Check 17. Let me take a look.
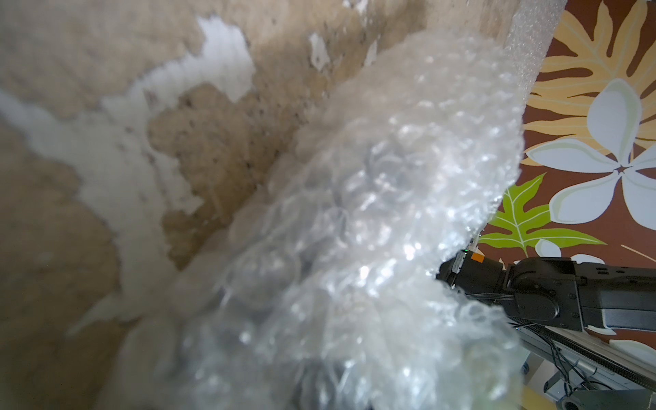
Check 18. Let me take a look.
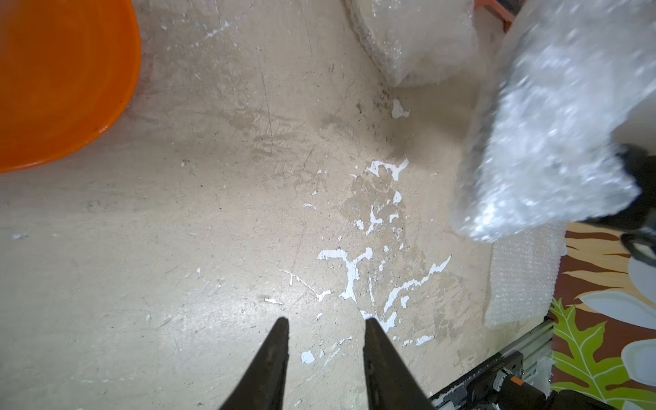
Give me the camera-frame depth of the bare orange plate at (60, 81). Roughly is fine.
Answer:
131 mm
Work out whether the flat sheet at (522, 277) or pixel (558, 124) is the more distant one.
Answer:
the flat sheet at (522, 277)
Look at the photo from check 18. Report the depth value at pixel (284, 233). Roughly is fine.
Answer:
210 mm
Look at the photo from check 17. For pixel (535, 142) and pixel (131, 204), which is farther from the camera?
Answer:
pixel (535, 142)
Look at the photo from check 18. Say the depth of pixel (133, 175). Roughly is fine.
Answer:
153 mm
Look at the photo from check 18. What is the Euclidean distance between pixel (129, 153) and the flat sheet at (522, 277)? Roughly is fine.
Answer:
641 mm
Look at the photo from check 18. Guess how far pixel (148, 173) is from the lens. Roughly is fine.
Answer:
157 mm
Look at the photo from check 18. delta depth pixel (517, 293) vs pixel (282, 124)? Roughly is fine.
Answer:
261 mm
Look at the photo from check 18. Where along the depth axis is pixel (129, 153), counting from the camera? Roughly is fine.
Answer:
151 mm
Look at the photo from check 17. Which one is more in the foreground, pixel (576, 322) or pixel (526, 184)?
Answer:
pixel (576, 322)
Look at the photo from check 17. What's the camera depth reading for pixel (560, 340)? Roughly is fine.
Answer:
619 mm
